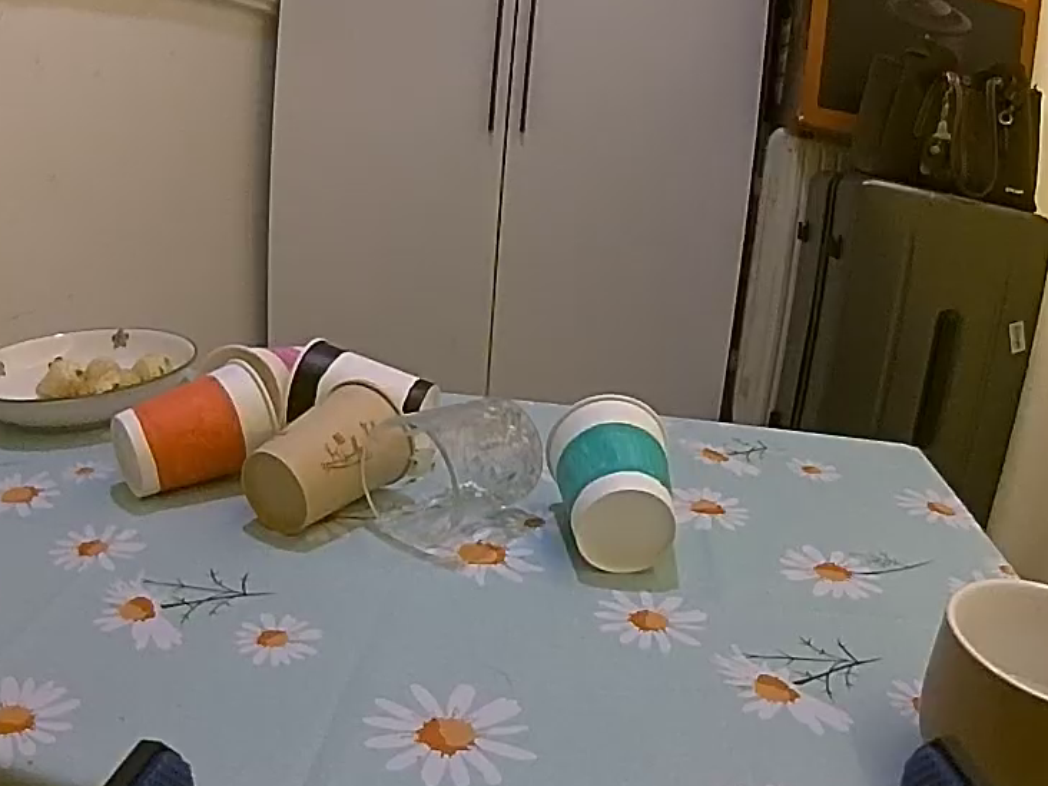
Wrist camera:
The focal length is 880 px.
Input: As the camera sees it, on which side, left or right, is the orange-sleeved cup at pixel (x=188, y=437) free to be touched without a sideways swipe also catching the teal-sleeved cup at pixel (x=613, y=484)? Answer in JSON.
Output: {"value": "left"}
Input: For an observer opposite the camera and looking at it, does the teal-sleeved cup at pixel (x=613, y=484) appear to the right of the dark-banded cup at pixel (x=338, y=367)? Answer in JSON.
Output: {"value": "no"}
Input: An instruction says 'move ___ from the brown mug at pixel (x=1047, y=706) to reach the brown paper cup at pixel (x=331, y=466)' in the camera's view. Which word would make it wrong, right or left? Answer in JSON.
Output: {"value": "right"}
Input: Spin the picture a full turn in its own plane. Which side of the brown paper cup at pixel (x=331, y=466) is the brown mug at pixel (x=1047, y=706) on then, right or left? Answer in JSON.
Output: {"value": "right"}
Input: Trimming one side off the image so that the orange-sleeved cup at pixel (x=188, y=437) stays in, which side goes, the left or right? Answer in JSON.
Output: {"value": "right"}
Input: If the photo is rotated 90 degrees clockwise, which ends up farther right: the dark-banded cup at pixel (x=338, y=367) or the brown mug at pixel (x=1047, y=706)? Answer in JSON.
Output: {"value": "the dark-banded cup"}
